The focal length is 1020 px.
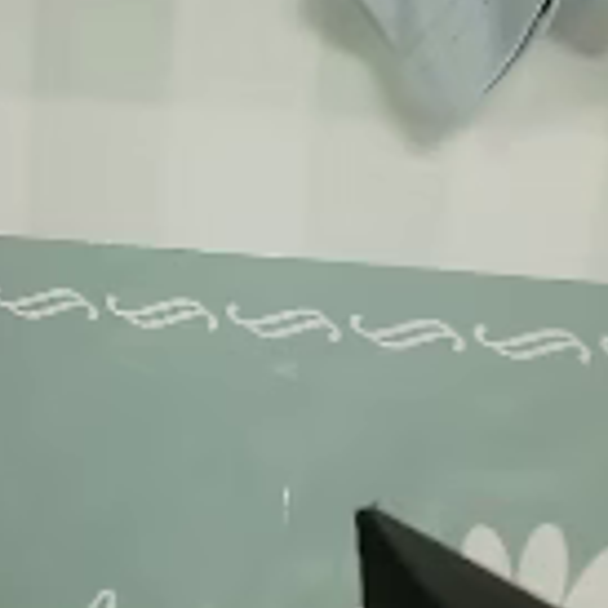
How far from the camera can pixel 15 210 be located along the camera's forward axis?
0.300 m

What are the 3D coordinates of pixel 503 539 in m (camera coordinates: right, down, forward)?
(0.061, 0.073, 0.324)

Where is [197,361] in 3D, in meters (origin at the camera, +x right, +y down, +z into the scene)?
(-0.033, 0.018, 0.311)

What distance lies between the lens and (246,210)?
0.995 feet

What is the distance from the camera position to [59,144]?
0.297 meters

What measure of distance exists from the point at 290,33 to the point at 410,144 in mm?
47

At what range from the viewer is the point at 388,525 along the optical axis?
188 mm

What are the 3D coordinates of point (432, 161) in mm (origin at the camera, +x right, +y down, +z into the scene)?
(36, -41, 303)

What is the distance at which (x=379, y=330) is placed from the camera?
312 millimetres

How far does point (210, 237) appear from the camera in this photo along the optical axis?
304 mm

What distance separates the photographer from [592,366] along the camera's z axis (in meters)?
0.317

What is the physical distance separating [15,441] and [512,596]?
19.7cm

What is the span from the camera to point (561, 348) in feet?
1.034

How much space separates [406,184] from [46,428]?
132 millimetres

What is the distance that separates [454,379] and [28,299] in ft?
0.432

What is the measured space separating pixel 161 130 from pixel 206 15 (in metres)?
0.035

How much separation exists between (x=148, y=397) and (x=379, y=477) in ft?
0.248

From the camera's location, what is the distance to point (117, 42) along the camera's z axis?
0.292 meters
